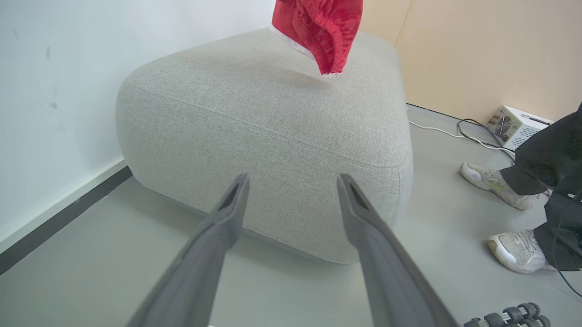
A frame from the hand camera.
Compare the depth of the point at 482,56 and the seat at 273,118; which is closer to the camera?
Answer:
Going with the seat at 273,118.
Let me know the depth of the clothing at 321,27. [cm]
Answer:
I'd say 32.0 centimetres.
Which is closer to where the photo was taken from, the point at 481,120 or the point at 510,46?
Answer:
The point at 510,46.
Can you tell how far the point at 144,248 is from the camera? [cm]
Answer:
It's roughly 46.0 centimetres from the lens.
